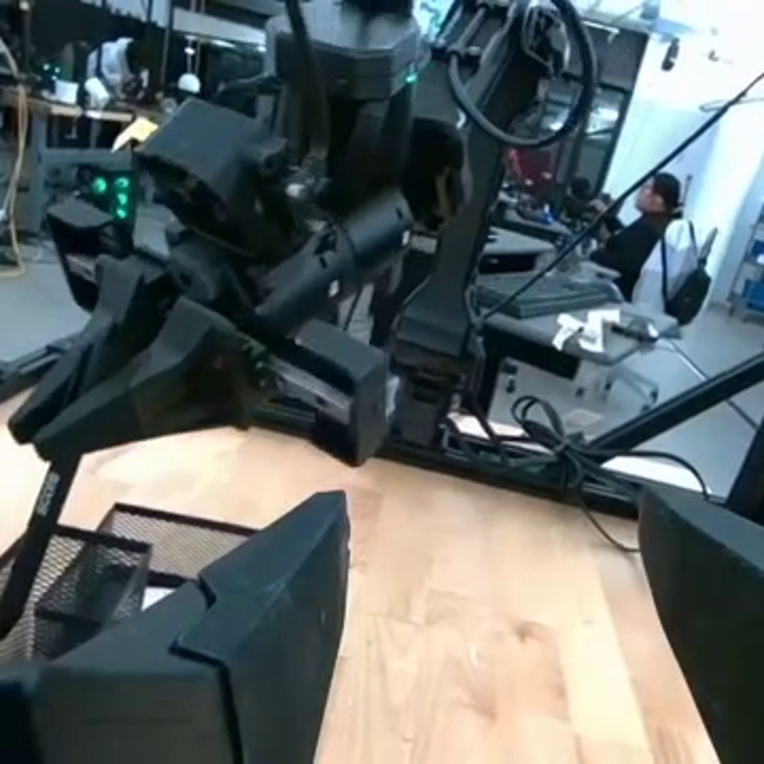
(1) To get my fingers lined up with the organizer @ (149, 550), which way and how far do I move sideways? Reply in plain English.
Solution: For the organizer @ (149, 550): 13.6 cm to the left.
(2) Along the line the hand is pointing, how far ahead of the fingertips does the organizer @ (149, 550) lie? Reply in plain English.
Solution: 16.9 cm or so.
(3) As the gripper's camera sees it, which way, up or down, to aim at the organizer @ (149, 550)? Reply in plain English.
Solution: Nudge it down.
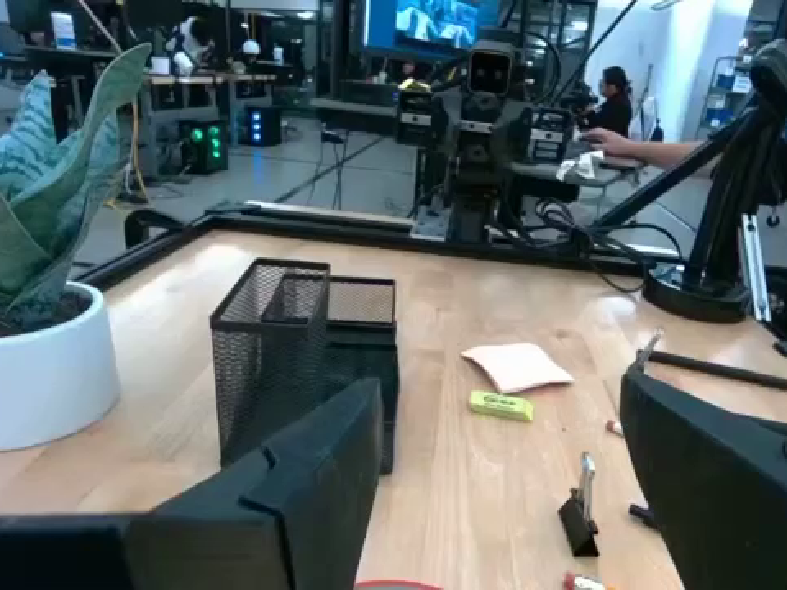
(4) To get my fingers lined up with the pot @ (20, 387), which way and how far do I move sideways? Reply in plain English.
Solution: For the pot: 26.3 cm to the left.
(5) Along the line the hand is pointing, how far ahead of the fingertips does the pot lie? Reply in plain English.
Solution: 17.6 cm or so.
